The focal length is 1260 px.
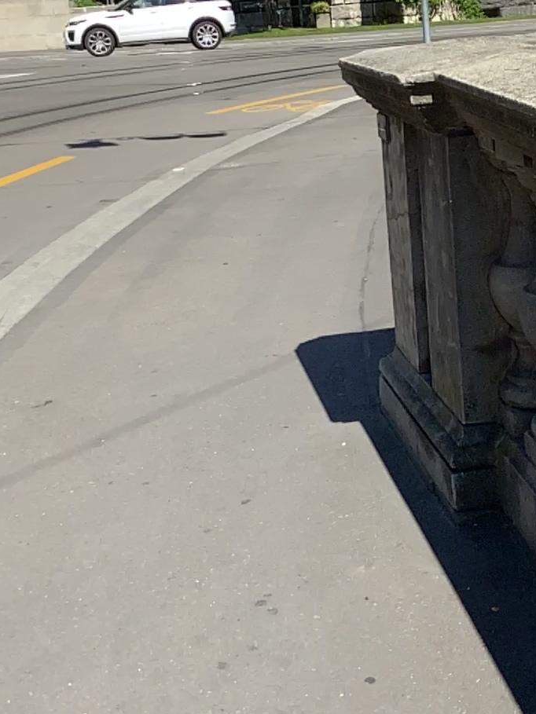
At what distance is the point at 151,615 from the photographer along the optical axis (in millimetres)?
2756

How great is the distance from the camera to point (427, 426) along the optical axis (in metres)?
3.18

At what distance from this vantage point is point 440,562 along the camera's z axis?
2828 millimetres

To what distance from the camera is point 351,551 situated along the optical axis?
116 inches

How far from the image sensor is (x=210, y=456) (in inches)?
140

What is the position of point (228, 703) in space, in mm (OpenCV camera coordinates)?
(-71, 640, 2419)

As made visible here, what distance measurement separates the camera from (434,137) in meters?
2.84

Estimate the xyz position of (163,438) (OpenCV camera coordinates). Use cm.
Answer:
(-30, 23, 370)

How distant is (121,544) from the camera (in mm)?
3086

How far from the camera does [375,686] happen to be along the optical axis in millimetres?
2409

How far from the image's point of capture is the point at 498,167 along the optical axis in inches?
98.0
